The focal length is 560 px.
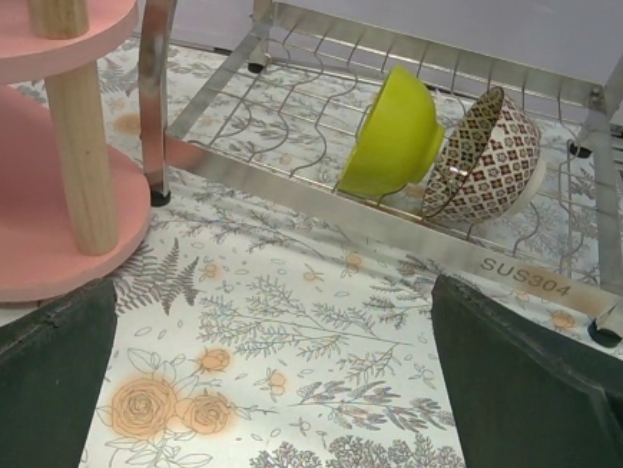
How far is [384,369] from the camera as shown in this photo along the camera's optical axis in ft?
1.31

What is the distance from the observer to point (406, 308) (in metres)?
0.44

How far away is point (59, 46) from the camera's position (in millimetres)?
275

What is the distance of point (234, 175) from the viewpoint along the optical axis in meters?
0.43

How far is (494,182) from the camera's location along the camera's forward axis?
41.1 centimetres

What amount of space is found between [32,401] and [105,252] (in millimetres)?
316

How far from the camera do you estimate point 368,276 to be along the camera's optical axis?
1.503 feet

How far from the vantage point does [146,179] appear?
464mm

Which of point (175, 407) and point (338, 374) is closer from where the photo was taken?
point (175, 407)

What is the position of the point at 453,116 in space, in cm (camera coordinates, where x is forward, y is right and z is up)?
(65.2, 16.2, 13.5)

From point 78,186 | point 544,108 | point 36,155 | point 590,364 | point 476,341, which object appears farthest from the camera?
point 544,108

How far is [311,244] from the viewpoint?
47.5cm

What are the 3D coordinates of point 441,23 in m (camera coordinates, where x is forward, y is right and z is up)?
(0.677, 0.156, 0.253)

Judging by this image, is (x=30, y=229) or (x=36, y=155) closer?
(x=30, y=229)

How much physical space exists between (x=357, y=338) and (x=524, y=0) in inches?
18.14

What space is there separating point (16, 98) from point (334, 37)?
34.2 cm

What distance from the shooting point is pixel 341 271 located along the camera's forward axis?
45.9 centimetres

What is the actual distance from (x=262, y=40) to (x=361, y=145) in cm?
26.0

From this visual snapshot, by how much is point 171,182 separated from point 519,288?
30.6 cm

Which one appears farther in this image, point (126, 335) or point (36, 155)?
point (36, 155)

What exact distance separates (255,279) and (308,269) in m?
0.04

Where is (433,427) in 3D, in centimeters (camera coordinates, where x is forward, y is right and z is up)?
(37.3, 7.9, -12.6)

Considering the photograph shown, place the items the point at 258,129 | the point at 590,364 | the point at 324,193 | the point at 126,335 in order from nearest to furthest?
the point at 590,364, the point at 126,335, the point at 324,193, the point at 258,129
